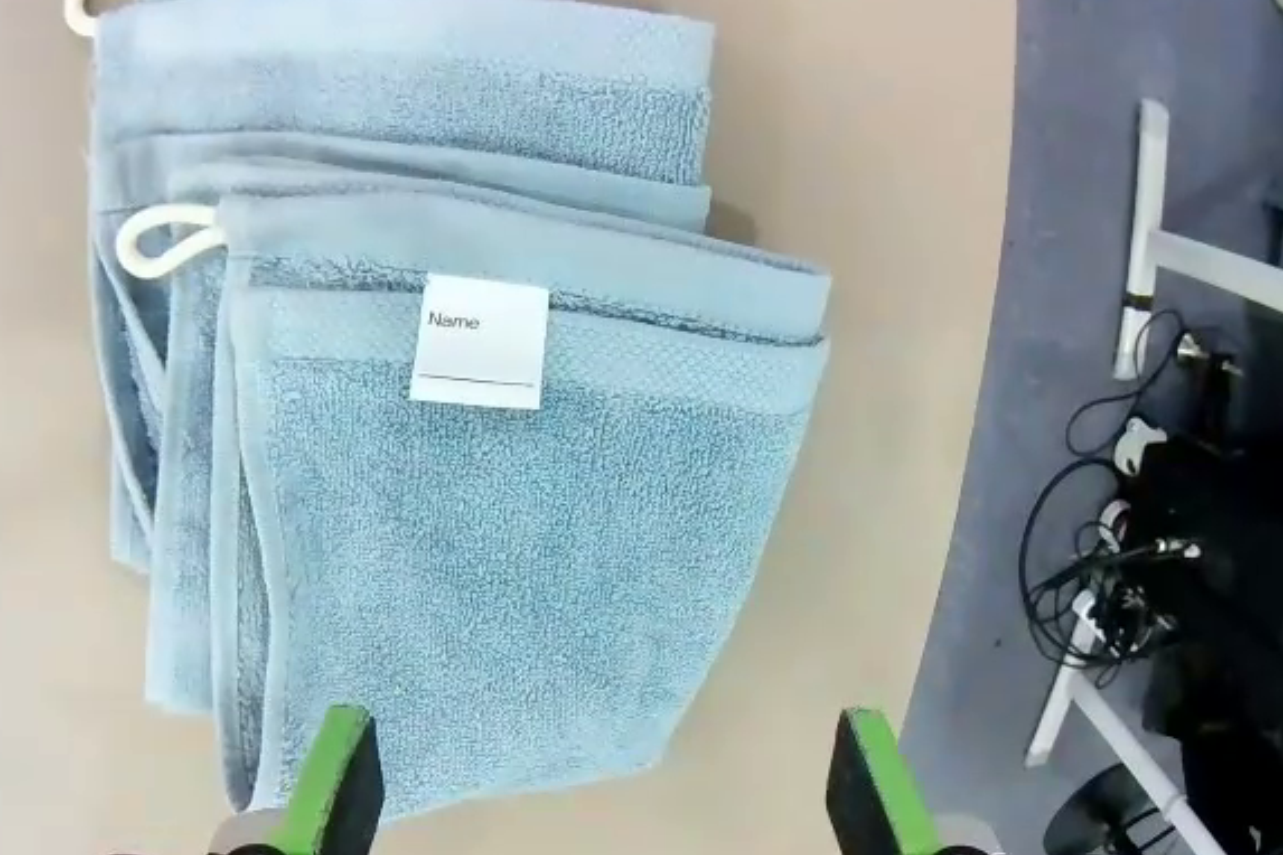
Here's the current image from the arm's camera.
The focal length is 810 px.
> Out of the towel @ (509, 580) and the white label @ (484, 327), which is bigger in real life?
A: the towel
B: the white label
A
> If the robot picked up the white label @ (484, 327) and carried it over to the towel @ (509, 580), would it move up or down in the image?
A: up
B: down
B
